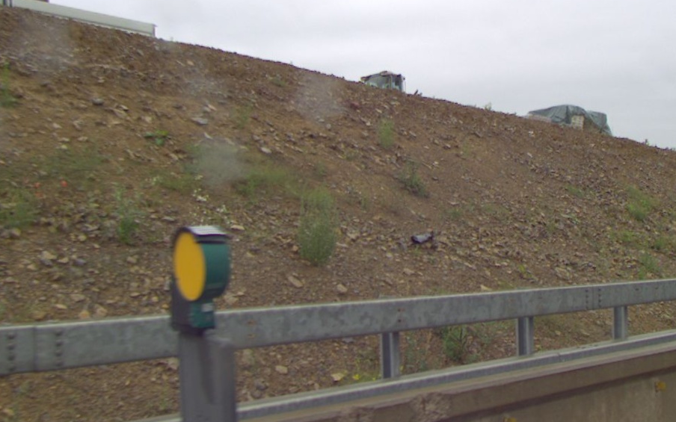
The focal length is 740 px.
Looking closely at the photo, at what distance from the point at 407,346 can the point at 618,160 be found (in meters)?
16.5

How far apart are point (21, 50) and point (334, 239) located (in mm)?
5609

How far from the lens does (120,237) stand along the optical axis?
7931 mm

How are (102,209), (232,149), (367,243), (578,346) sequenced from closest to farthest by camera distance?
(102,209) < (578,346) < (367,243) < (232,149)

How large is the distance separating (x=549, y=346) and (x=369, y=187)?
14.4 ft

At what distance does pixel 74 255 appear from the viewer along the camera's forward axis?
738 centimetres

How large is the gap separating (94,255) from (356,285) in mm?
2971

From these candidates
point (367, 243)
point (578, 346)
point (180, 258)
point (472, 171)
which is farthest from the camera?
point (472, 171)

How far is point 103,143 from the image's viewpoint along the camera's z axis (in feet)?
32.8

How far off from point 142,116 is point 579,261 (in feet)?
24.3

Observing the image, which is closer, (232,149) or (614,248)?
(232,149)

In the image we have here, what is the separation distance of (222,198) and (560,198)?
9182 millimetres

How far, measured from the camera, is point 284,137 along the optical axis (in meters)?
12.8

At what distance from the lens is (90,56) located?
12079mm

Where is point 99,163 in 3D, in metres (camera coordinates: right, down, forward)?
(-2.91, -0.55, 9.35)

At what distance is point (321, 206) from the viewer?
10820mm

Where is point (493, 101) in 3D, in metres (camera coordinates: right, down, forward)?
(4.65, -3.15, 21.90)

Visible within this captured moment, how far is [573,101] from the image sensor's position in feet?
98.3

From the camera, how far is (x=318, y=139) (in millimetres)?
13386

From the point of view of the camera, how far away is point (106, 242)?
7.78m

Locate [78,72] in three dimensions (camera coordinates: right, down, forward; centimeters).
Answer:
(-384, -199, 1141)

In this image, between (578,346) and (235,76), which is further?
(235,76)

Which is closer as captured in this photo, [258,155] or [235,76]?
[258,155]
